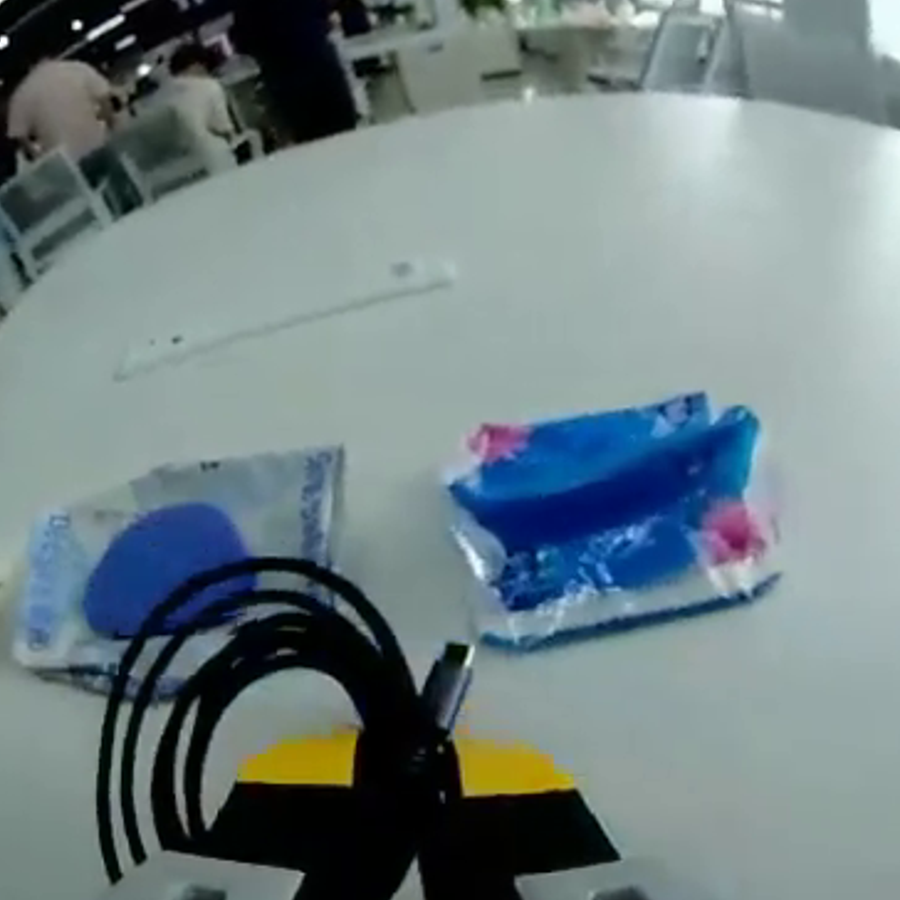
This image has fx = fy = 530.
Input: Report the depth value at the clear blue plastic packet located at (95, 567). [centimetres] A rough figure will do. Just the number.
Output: 26
